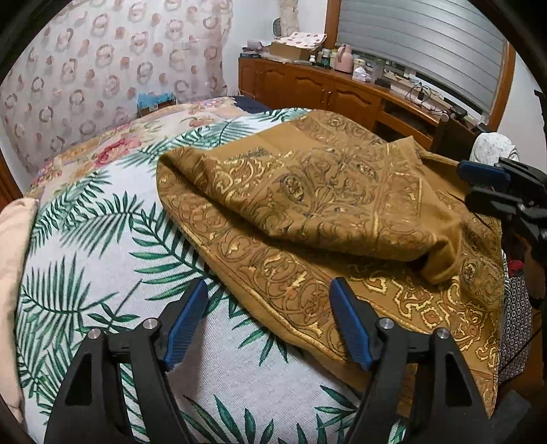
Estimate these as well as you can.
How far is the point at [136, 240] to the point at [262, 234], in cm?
The distance separating the point at [136, 240] and the point at [262, 234] is roughly 10.2 centimeters.

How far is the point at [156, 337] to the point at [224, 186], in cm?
The distance separating the point at [156, 337] and the point at [224, 186] is roughly 10.1 centimeters.

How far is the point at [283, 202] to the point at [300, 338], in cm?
The distance separating the point at [283, 202] and the point at [300, 338] is roughly 8.2 centimeters.

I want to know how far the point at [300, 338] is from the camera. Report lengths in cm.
The point at [300, 338] has a depth from the camera of 9.5 centimeters.

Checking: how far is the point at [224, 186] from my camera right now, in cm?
The distance between the lens and the point at [224, 186] is 13.6 centimeters.

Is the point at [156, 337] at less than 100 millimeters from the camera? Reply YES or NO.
YES.

